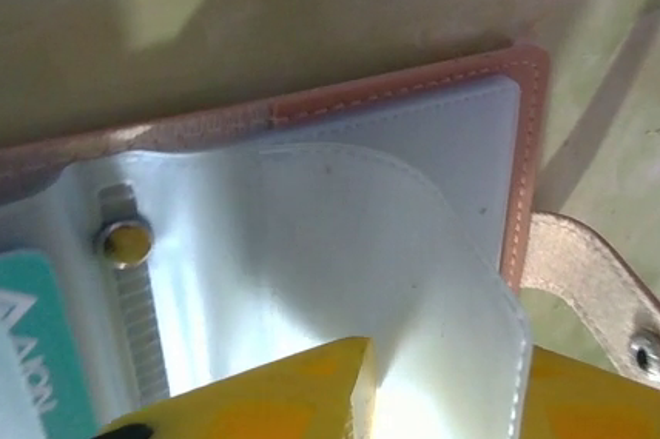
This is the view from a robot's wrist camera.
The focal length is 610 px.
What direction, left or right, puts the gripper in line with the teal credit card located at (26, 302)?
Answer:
Left.
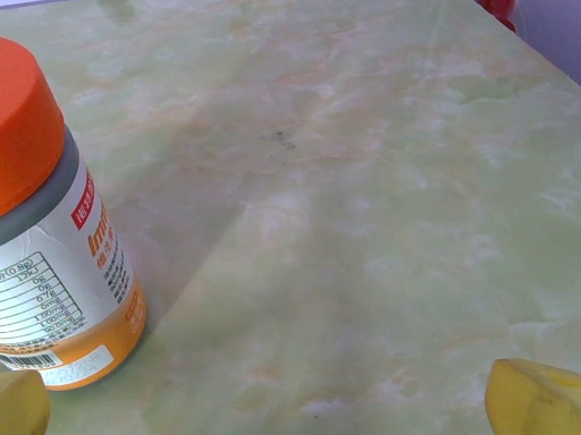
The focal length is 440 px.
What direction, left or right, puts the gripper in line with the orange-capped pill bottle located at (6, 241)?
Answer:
Left.
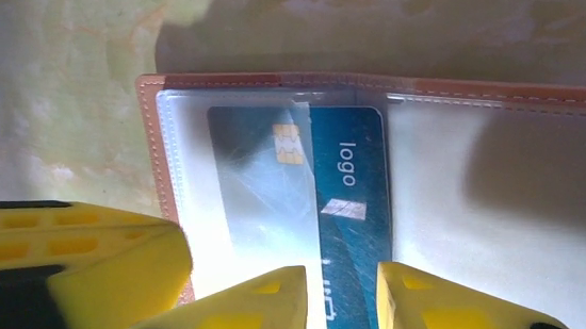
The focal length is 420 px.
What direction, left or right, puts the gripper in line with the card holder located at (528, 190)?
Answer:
Right.
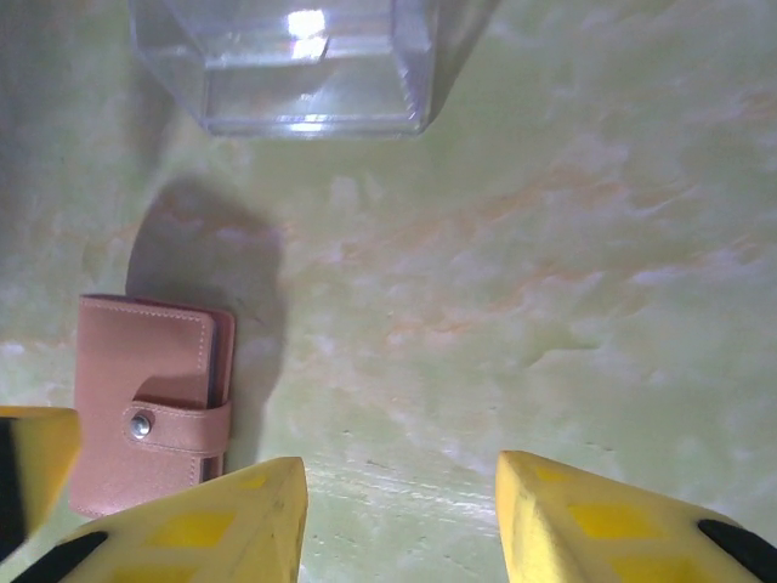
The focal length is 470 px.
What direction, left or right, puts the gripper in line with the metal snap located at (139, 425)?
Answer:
Left.
